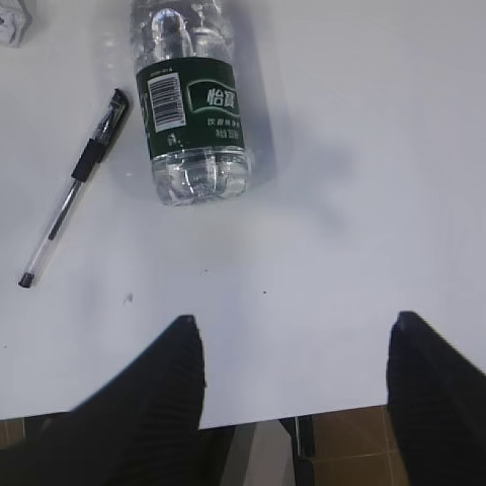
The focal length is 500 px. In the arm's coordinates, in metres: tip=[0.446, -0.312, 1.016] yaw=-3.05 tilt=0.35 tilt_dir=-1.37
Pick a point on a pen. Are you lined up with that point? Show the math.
Pen: at (100, 141)
Spot straight below the gripper: (299, 233)
Offset right in the picture ≈ -0.137 m
Offset up in the picture ≈ 0.065 m
Picture right, in the arm's axes = (cos(yaw), sin(yaw)) = (cos(-3.05), sin(-3.05)) = (-0.996, -0.091)
Picture up, in the arm's axes = (-sin(yaw), cos(yaw)) = (0.091, -0.996)
Move = offset right · picture right + offset up · picture up = -0.137 · (-0.996, -0.091) + 0.065 · (0.091, -0.996) = (0.142, -0.052) m
Goal = tip + move = (0.446, -0.312) + (0.142, -0.052) = (0.588, -0.364) m
Distance to move = √(0.142² + (-0.052)²) = 0.151 m
Lined up (within 0.02 m)? 0.151 ≥ 0.02, so no
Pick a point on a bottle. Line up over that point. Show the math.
Bottle: at (181, 37)
Spot straight below the gripper: (299, 233)
Offset right in the picture ≈ -0.069 m
Offset up in the picture ≈ 0.121 m
Picture right, in the arm's axes = (cos(yaw), sin(yaw)) = (cos(-3.05), sin(-3.05)) = (-0.996, -0.091)
Picture up, in the arm's axes = (-sin(yaw), cos(yaw)) = (0.091, -0.996)
Move = offset right · picture right + offset up · picture up = -0.069 · (-0.996, -0.091) + 0.121 · (0.091, -0.996) = (0.080, -0.114) m
Goal = tip + move = (0.446, -0.312) + (0.080, -0.114) = (0.526, -0.426) m
Distance to move = √(0.080² + (-0.114)²) = 0.139 m
Already lined up (within 0.02 m)? 0.139 ≥ 0.02, so no
